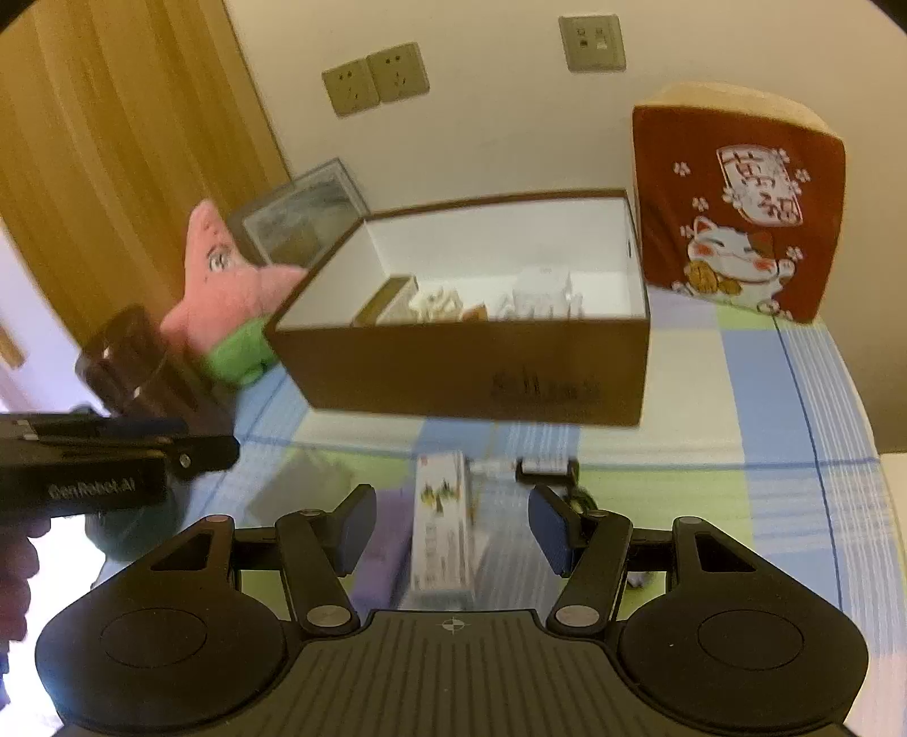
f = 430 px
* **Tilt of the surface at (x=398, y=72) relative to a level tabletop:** 90 deg
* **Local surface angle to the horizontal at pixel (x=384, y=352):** 88 deg
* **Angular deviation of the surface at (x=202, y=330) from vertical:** 31 deg
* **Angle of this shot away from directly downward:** 49 deg
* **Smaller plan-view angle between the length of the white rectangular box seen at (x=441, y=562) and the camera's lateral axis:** 88 deg
